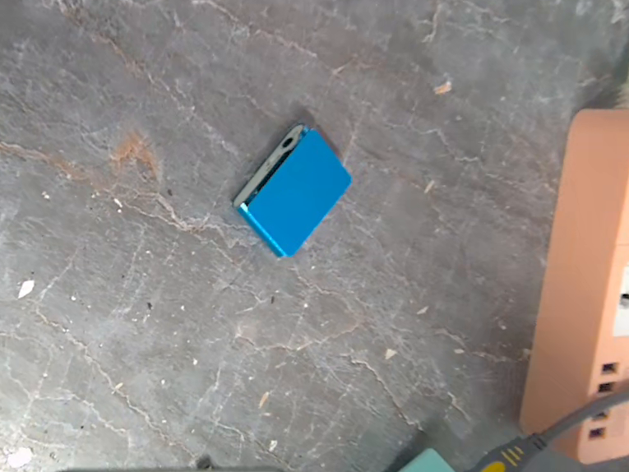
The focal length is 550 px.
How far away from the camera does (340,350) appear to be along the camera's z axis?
252mm

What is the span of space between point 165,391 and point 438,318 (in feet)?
0.444

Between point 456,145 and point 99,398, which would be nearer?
point 99,398

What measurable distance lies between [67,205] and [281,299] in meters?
0.095

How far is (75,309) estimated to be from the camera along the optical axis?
0.179 meters

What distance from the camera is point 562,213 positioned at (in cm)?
31.0

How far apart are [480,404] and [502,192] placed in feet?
0.326

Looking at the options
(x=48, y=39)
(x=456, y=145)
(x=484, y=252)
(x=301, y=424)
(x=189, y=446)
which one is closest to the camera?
(x=48, y=39)

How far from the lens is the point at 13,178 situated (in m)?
0.160

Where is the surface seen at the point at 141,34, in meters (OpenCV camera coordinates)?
(-0.058, -0.063, 0.177)

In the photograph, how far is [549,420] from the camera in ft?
1.031

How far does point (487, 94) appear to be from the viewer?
273mm

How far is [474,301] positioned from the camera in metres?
0.292

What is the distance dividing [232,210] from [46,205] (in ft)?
0.230

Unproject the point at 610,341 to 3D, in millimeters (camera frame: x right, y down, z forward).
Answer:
(129, 46, 301)

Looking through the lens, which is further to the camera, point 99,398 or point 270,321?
point 270,321

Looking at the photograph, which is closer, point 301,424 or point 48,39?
point 48,39

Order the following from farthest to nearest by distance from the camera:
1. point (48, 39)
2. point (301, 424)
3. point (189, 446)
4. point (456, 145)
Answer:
point (456, 145), point (301, 424), point (189, 446), point (48, 39)

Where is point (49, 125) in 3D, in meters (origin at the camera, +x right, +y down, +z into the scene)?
(-0.085, -0.034, 0.164)

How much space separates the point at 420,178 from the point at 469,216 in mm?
35

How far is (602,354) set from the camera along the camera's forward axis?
0.982 feet

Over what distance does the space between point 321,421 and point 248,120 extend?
0.129m

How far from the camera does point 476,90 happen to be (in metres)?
0.269
